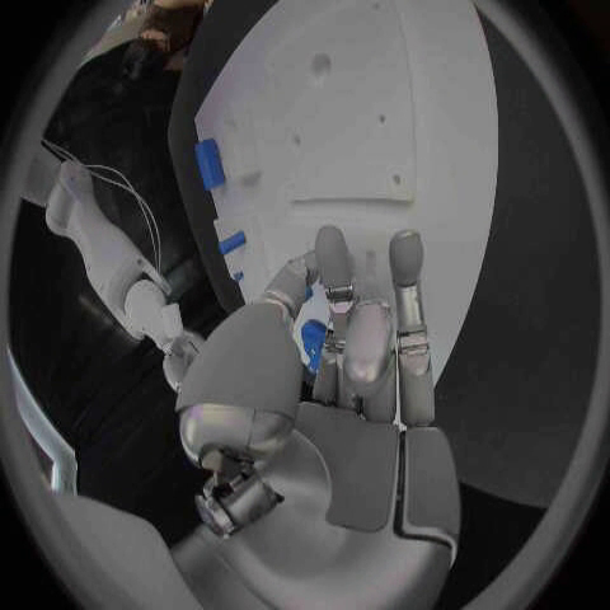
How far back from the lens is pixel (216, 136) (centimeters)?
About 18 cm from the camera.

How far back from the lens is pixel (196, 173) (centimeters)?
About 29 cm from the camera.

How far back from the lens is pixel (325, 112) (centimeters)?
About 9 cm from the camera.

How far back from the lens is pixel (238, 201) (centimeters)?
About 22 cm from the camera.

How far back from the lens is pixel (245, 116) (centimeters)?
About 13 cm from the camera.

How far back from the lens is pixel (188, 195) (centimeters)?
About 36 cm from the camera.

